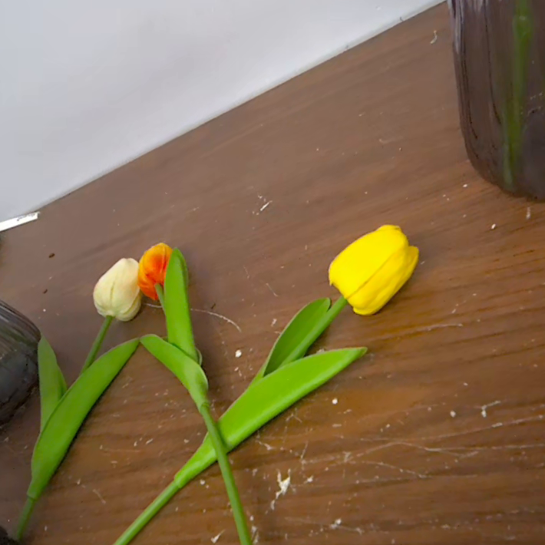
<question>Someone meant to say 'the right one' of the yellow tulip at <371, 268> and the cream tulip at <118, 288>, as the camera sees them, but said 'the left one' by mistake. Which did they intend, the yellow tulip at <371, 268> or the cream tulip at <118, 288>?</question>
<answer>The yellow tulip.</answer>
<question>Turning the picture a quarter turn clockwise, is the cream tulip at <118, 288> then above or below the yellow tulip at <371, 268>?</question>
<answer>Above.</answer>
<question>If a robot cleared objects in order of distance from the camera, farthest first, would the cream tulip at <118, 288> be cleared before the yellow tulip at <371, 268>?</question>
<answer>Yes.</answer>
